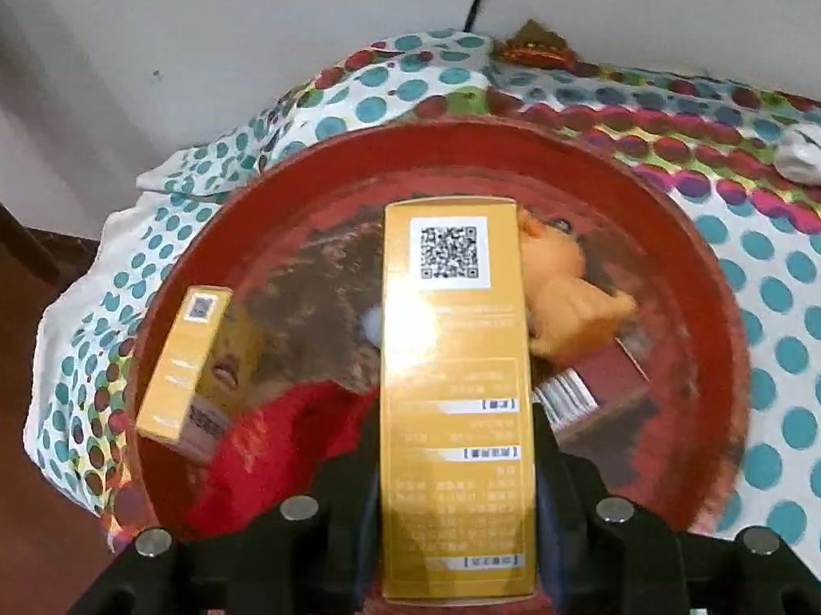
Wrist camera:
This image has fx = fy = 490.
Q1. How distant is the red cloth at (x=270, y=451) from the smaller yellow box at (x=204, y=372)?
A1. around 5.9 cm

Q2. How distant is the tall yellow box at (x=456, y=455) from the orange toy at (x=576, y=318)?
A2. around 13.5 cm

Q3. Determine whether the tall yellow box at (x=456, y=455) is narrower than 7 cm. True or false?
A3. true

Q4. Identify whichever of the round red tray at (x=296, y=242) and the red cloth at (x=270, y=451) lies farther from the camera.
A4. the round red tray

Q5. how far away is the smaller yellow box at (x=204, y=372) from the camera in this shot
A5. around 21.4 cm

